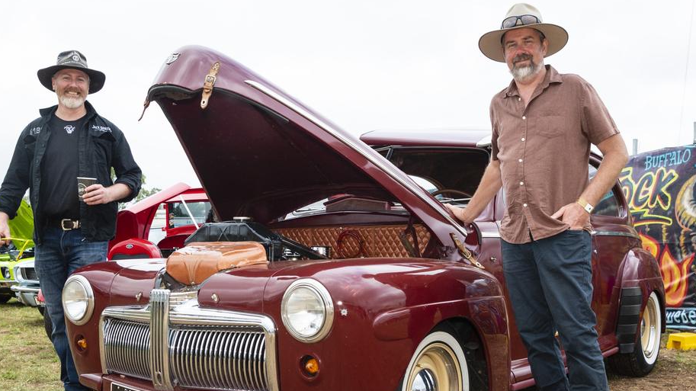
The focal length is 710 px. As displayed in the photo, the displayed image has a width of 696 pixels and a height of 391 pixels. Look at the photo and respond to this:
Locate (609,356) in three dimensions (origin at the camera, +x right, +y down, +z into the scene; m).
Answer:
(1.75, 1.08, 4.61)

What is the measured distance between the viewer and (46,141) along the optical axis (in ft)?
12.9

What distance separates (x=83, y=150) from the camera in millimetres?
3960

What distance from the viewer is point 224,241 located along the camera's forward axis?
356cm

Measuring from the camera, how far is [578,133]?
9.89 feet

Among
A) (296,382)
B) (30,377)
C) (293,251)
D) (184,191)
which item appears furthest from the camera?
(184,191)

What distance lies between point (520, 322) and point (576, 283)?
370 mm

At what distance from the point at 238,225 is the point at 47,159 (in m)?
1.16

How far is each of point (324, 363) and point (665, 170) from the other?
19.7 feet

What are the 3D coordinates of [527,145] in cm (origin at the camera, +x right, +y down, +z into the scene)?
(79, -22, 307)

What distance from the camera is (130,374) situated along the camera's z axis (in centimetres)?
320

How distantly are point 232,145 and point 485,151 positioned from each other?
143 cm

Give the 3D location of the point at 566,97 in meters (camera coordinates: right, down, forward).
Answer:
(0.94, -0.42, 3.03)

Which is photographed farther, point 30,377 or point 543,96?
point 30,377

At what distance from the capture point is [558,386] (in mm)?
3170

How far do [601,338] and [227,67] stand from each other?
2.82 m

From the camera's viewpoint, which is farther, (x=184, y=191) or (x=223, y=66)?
(x=184, y=191)

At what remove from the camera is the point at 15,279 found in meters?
11.1

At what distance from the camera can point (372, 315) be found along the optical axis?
2.65m

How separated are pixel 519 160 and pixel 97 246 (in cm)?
235

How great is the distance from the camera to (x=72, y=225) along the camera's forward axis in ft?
12.7

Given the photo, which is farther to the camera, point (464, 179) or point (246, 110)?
point (464, 179)

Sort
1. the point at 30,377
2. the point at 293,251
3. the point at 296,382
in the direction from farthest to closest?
1. the point at 30,377
2. the point at 293,251
3. the point at 296,382
